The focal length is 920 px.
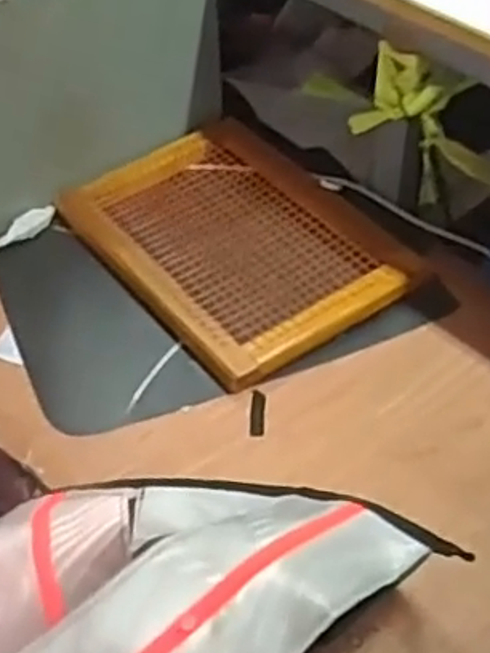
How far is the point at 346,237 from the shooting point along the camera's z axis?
0.927 metres

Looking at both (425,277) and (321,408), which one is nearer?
(321,408)

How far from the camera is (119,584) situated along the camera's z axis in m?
0.600

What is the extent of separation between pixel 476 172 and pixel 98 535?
543 mm

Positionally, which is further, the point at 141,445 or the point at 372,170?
the point at 372,170

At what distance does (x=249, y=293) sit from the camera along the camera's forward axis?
2.875 feet

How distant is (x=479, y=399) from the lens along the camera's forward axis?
0.810 m

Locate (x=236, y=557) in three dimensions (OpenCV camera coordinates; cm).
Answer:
(-0.6, 15.9, 62.7)

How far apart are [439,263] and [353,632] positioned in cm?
39.9

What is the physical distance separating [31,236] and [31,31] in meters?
0.203

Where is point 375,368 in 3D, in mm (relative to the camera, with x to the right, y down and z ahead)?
(118, 39, 844)

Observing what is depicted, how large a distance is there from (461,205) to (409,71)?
19.1 cm

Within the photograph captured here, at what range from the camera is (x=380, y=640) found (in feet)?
2.143

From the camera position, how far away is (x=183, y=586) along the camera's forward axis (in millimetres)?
605

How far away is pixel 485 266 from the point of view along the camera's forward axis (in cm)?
94.3

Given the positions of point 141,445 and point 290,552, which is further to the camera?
point 141,445

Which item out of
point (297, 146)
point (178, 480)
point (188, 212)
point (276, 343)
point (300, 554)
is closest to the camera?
point (300, 554)

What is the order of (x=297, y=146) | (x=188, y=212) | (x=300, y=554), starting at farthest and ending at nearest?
(x=297, y=146) → (x=188, y=212) → (x=300, y=554)

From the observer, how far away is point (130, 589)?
0.598 m

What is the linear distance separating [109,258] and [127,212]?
6.2 cm

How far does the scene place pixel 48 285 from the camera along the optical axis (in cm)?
93.3

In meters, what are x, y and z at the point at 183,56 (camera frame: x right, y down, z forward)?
(-0.067, -0.289, 1.008)

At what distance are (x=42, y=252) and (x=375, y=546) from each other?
48.7 cm
